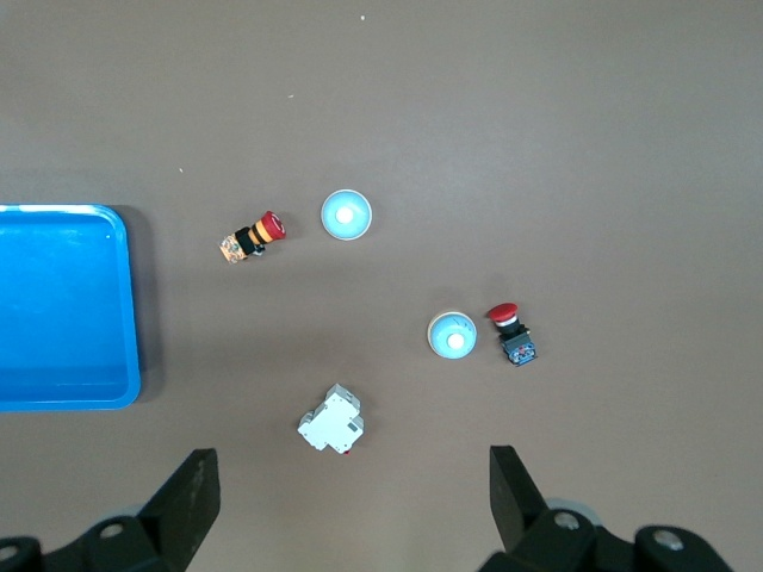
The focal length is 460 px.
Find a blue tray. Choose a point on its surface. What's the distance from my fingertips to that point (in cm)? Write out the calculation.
Where the fingertips would meet: pixel (353, 455), depth ≈ 16.4 cm
Blue tray: pixel (67, 318), depth ≈ 60.4 cm
Ahead = object depth - fingertip depth = 60.4 - 16.4 = 44.0 cm
Right of the fingertips ≈ -40.8 cm
Down from the fingertips ≈ -1.9 cm
Straight-line distance = sqrt(ahead^2 + right^2 + down^2) = sqrt(44.0^2 + (-40.8)^2 + (-1.9)^2) = 60.0 cm
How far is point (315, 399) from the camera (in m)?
0.631
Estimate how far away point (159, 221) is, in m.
0.589
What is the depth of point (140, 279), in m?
0.600
